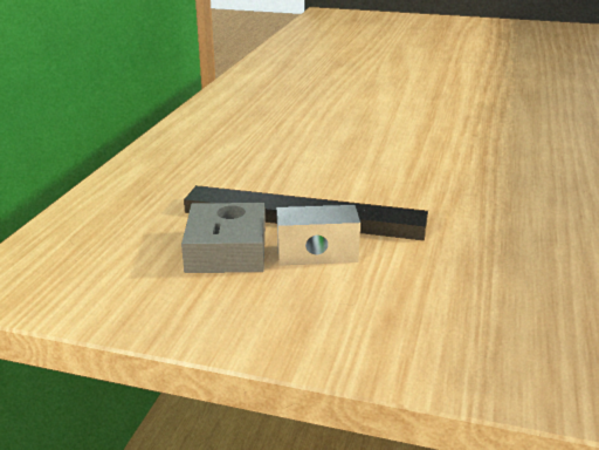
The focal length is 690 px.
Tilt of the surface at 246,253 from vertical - 0 degrees
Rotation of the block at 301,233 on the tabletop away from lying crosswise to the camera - 4 degrees
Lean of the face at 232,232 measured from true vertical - 90 degrees
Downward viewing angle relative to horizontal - 29 degrees
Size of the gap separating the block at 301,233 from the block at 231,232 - 1.0 cm
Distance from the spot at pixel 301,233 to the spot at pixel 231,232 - 5.4 cm
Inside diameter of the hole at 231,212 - 2.3 cm
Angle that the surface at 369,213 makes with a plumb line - 89 degrees
